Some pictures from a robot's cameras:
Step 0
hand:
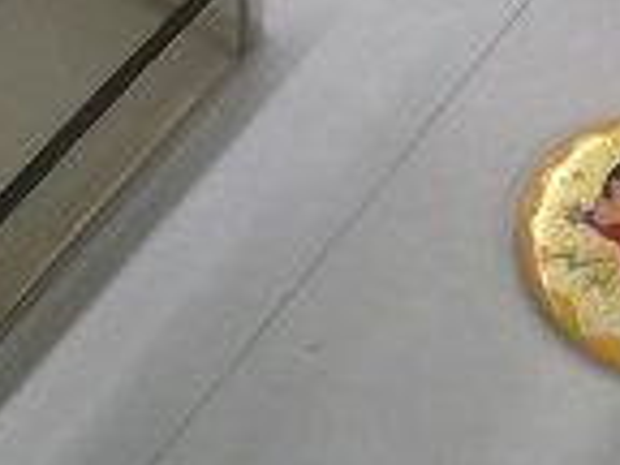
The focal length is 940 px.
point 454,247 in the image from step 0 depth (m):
0.153
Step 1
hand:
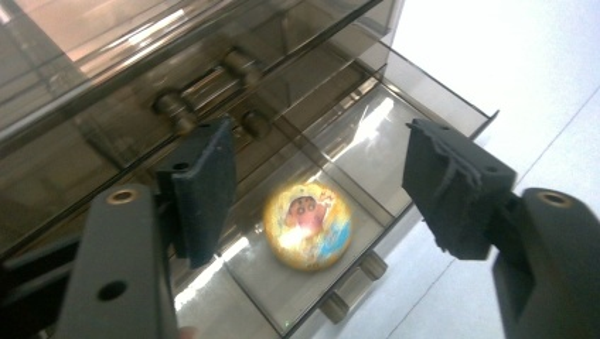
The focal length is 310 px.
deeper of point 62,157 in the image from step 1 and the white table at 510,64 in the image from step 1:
white table at 510,64 in the image from step 1
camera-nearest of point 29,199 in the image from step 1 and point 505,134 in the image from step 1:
point 29,199 in the image from step 1
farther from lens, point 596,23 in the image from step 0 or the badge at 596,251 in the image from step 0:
point 596,23 in the image from step 0
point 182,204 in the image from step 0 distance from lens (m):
0.155
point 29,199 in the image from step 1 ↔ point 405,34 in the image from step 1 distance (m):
0.232
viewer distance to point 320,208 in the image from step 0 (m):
0.155
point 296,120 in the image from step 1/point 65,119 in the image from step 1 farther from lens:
point 296,120 in the image from step 1
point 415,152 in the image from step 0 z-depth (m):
0.160
